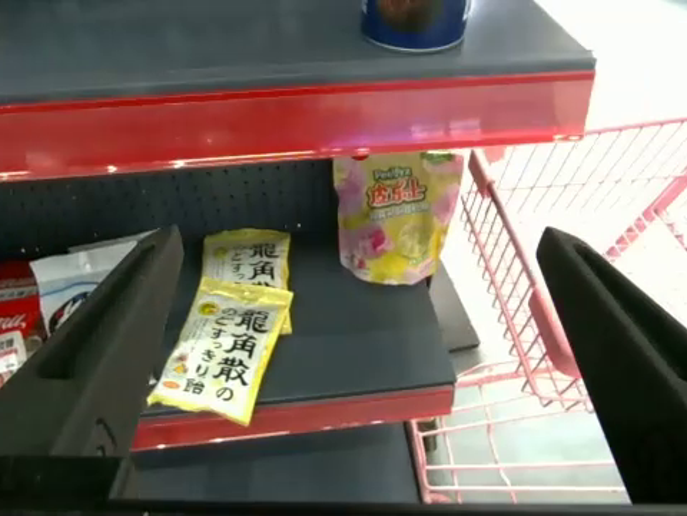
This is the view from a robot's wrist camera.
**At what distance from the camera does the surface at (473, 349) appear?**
Estimated at 1.204 meters.

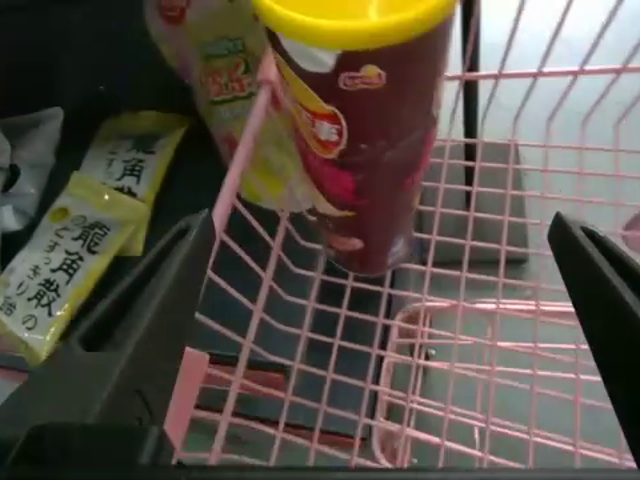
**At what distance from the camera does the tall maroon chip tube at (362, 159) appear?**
Estimated at 0.175 meters.

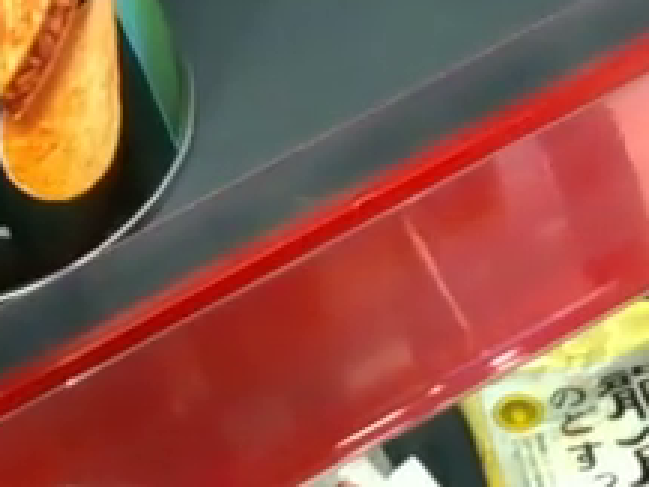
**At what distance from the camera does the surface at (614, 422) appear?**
Estimated at 0.538 meters.

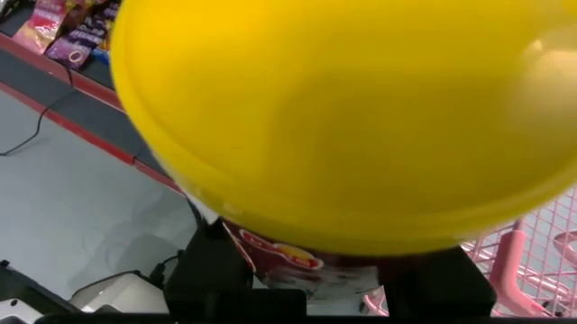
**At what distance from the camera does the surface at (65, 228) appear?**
Estimated at 1.065 meters.

